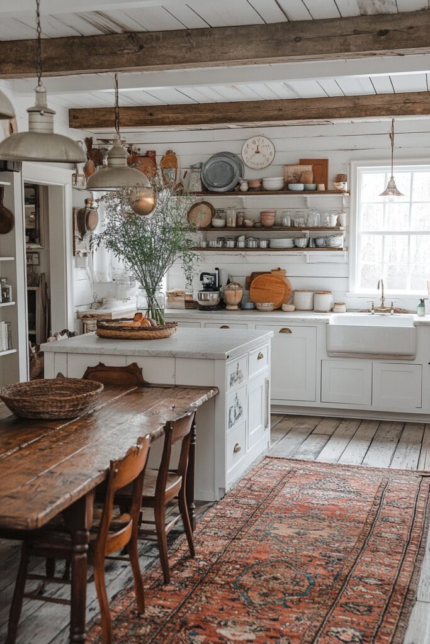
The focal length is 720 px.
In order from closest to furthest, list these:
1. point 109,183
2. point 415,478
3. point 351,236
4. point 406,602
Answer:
point 406,602 → point 109,183 → point 415,478 → point 351,236

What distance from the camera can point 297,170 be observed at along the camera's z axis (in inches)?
270

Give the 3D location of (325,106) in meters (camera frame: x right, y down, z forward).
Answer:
(0.93, -1.82, 6.02)

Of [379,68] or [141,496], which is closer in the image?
[141,496]

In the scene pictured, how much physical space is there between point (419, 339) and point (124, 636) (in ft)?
13.4

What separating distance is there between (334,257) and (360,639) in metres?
4.66

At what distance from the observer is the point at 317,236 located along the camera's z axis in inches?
272

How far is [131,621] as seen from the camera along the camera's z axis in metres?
2.73

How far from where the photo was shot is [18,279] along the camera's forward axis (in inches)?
216

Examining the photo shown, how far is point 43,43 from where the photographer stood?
4527 mm

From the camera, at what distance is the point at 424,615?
9.39ft

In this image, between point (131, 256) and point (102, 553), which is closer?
point (102, 553)

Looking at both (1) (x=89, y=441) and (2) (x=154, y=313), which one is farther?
(2) (x=154, y=313)

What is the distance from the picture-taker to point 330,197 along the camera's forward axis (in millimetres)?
6836

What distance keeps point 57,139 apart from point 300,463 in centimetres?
308

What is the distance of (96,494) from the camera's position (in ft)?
10.1

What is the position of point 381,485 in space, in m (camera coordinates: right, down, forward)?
(1.04, 1.02, 4.47)

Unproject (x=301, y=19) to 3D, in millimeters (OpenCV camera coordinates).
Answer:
(488, -1703, 4020)

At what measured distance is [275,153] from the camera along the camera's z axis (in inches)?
273

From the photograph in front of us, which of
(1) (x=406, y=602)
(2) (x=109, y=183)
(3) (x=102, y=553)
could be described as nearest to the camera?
(3) (x=102, y=553)

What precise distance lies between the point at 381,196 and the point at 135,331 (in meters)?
3.10

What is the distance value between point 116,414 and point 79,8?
199 centimetres

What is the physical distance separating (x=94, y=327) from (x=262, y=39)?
3229 mm
